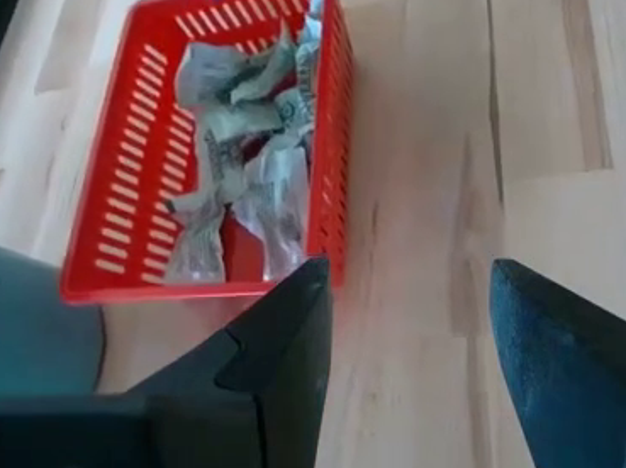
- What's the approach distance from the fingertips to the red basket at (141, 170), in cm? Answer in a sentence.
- The gripper's remaining advance to be level with the red basket at (141, 170) is 15.1 cm.
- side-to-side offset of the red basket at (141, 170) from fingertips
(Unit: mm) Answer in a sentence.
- The left/right gap between the gripper fingers and the red basket at (141, 170) measures 116 mm left.
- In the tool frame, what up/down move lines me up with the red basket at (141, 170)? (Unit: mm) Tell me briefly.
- Go 26 mm down.
